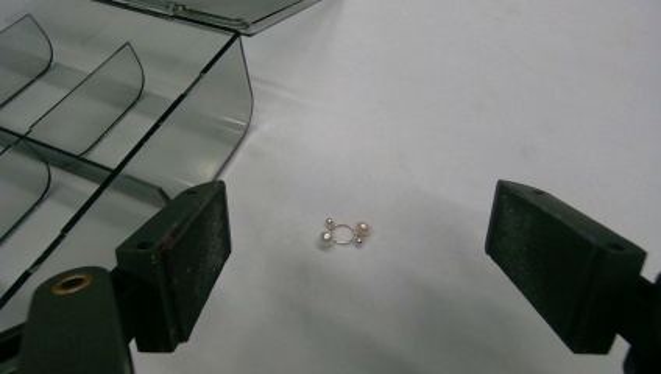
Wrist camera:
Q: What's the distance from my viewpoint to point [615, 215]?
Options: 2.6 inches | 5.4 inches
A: 5.4 inches
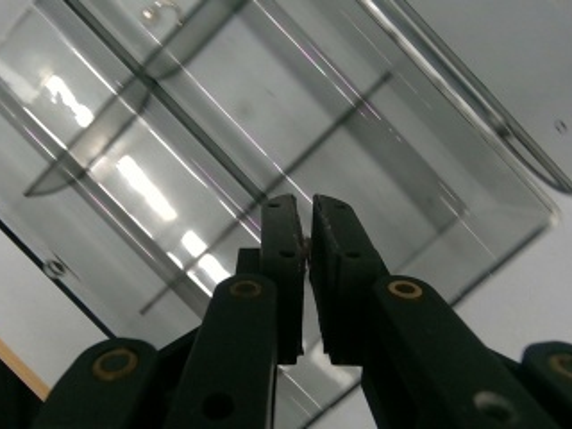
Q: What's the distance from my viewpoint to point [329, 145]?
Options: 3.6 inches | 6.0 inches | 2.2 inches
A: 6.0 inches
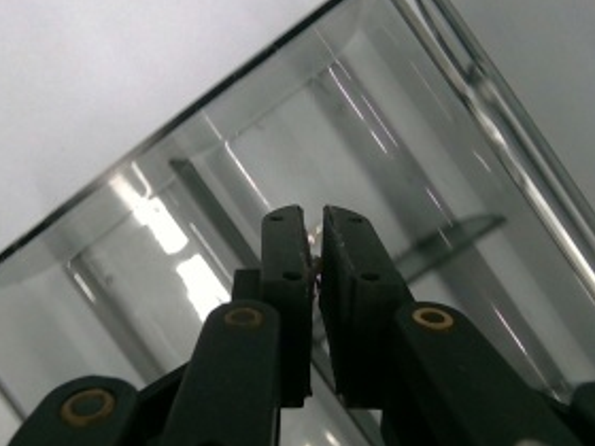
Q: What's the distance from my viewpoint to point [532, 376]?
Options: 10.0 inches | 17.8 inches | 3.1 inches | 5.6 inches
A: 5.6 inches
